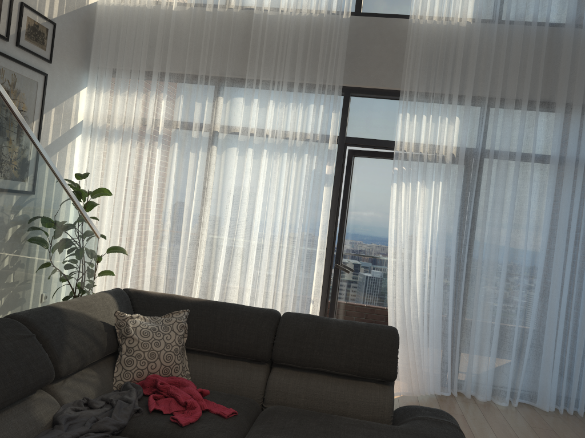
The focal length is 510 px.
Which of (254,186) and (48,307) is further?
(254,186)

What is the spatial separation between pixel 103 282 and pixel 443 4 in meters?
3.79

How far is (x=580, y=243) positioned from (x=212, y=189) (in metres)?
3.01

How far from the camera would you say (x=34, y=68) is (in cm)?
395

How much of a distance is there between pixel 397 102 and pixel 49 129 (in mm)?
2990

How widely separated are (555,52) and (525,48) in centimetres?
29

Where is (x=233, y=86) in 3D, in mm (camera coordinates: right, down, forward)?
(-526, -1182, 4509)

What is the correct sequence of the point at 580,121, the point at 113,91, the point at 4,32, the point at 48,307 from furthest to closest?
1. the point at 113,91
2. the point at 580,121
3. the point at 4,32
4. the point at 48,307

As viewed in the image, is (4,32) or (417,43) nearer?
(4,32)

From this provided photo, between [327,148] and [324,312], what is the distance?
1.44m

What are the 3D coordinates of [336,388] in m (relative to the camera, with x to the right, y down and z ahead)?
(0.22, 0.85, 2.54)

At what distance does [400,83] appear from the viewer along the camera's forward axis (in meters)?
4.34

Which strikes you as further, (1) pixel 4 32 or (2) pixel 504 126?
(2) pixel 504 126

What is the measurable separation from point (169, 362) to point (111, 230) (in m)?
2.33

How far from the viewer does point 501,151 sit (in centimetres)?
405

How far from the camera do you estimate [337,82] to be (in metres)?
4.26

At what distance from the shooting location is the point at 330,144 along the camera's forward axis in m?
4.25

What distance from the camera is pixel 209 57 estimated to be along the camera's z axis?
4551 millimetres

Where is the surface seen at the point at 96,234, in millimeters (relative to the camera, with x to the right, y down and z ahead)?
(-1151, 89, 2973)

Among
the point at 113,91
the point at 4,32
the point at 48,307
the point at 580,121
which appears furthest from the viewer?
the point at 113,91

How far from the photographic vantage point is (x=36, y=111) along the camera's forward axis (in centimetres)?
403

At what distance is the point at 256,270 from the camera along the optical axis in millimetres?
4362

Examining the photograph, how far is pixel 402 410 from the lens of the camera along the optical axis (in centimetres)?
266
